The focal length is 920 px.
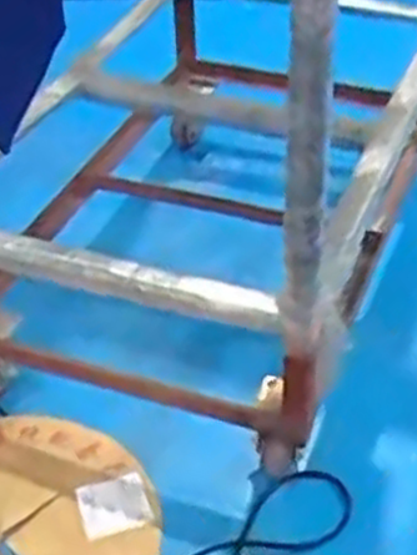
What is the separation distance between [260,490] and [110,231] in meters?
0.72

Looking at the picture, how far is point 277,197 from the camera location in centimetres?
219.4

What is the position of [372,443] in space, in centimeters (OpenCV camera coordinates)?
(26.5, 26.8, 147.2)

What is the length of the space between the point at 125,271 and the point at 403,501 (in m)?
0.56

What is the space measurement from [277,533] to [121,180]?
0.89 metres

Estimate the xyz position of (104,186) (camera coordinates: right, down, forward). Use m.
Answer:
(-0.214, -0.188, 1.920)

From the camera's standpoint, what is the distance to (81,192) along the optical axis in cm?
182.5

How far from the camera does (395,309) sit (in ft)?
6.05

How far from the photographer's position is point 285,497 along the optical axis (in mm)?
1403

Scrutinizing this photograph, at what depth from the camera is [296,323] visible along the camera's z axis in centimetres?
114.8

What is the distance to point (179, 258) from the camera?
2.00 metres

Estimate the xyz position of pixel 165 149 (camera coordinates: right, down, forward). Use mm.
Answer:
(-97, -291, 2102)

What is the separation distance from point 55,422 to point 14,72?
61.2 cm

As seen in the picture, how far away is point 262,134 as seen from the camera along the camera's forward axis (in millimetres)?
2165

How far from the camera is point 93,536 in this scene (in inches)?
54.29

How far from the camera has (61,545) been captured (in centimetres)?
136.3

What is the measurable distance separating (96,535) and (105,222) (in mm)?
745
